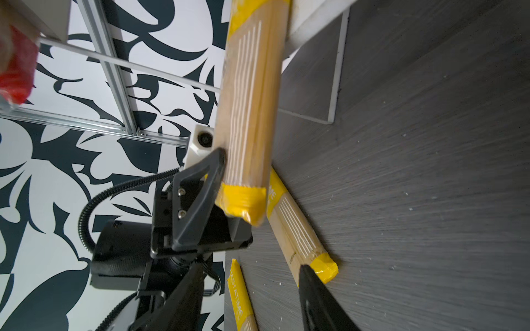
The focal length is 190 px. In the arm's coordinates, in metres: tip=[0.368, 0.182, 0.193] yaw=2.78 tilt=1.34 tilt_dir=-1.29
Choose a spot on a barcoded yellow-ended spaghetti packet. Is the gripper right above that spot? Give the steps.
Barcoded yellow-ended spaghetti packet: pixel (301, 245)
Where the gripper would land: (448, 266)
Offset right in the image: about -0.168 m
Offset up in the image: about 0.024 m
Image right, in the arm's axes = (cos(yaw), sin(yaw)) = (cos(2.78), sin(2.78)) = (-0.935, 0.354)
Image up, in the arm's axes = (-sin(yaw), cos(yaw)) = (-0.354, -0.935)
Move = offset right * image right + offset up * image up = -0.168 * (-0.935, 0.354) + 0.024 * (-0.354, -0.935) = (0.149, -0.082) m
Goal = tip + move = (0.368, 0.182) + (0.149, -0.082) = (0.517, 0.100) m
Distance to move = sqrt(0.149^2 + (-0.082)^2) = 0.170 m
Lined up (within 0.02 m)? 0.170 >= 0.02, so no
